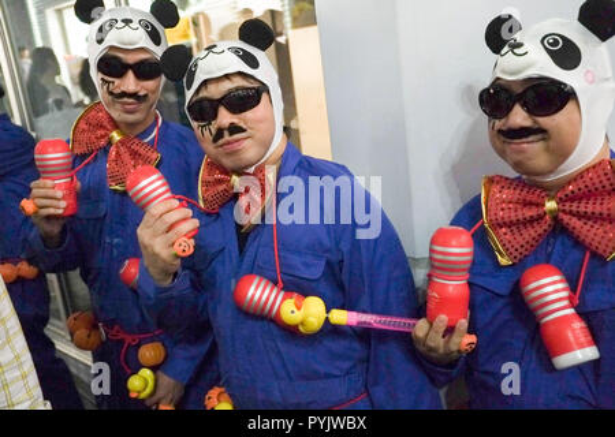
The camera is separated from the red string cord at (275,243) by 4.4 ft.
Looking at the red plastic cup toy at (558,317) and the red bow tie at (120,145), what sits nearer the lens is the red plastic cup toy.
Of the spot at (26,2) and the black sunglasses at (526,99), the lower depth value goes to the black sunglasses at (526,99).
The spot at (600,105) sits 3.9 ft from the camera.
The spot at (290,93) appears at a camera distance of 4.8 ft.
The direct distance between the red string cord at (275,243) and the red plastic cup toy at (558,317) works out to 1.5 ft.
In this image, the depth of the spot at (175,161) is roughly 5.1 ft.
